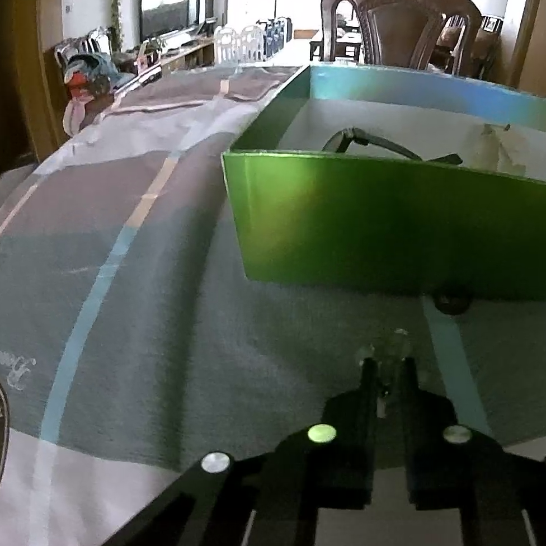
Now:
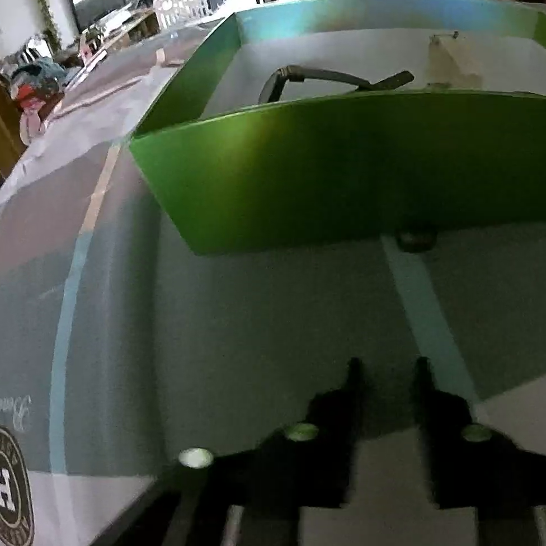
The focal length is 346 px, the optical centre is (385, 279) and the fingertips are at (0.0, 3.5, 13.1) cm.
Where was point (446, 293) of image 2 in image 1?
[474, 351]
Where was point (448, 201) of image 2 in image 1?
[486, 272]
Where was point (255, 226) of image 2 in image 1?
[310, 261]
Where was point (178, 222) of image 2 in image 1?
[241, 240]
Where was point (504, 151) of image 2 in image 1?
[540, 234]
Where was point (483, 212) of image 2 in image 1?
[513, 287]
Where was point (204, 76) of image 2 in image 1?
[282, 119]
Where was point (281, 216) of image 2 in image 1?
[339, 258]
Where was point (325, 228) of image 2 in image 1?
[375, 278]
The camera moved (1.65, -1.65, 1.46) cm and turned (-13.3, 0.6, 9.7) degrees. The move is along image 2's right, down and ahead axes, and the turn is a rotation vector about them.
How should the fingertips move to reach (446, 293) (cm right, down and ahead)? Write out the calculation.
Same point in image 1: (474, 351)
Lens distortion: small
Corrected for the turn = (474, 351) rotated by (13.3, -0.6, -9.7) degrees = (473, 255)
Parallax in y = 255 - 293 = -38 px
Pixels from centre = 255 - 279 = -24 px
Depth = (focal length * move down - pixels from centre * move ahead) / parallax = (346 * (-1.65) - (-24) * 1.46) / (-38) = (-570.9 - (-35.04)) / (-38) = -535.86 / (-38) = 14.1 cm
Right of the camera = (x - centre x) * depth / focal length = (446 - 385) * 14.1 / 346 = 2.5 cm
Down from the camera = (y - centre y) * depth / focal length = (293 - 279) * 14.1 / 346 = 0.6 cm
From the fingertips = (right, down, depth) - fingertips = (2.5, 0.6, 14.1) - (0.0, 3.5, 13.1) = (2.5, -2.9, 1.0) cm
Would closing now pinch that exact spot? no
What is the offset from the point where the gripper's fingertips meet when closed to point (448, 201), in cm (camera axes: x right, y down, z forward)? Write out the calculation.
Same point in image 1: (486, 272)
Lens distortion: small
Corrected for the turn = (486, 272) rotated by (13.3, -0.6, -9.7) degrees = (476, 173)
Parallax in x = 476 - 448 = 28 px
Pixels from centre = 476 - 385 = 91 px
Depth = (focal length * move right - pixels from centre * move ahead) / parallax = (346 * 1.65 - 91 * 1.46) / 28 = (570.9 - 132.86) / 28 = 438.04 / 28 = 15.6 cm
Right of the camera = (x - centre x) * depth / focal length = (448 - 385) * 15.6 / 346 = 2.8 cm
Down from the camera = (y - centre y) * depth / focal length = (201 - 279) * 15.6 / 346 = -3.5 cm
From the fingertips = (right, down, depth) - fingertips = (2.8, -3.5, 15.6) - (0.0, 3.5, 13.1) = (2.8, -7.0, 2.5) cm
Would closing now pinch that exact spot? no
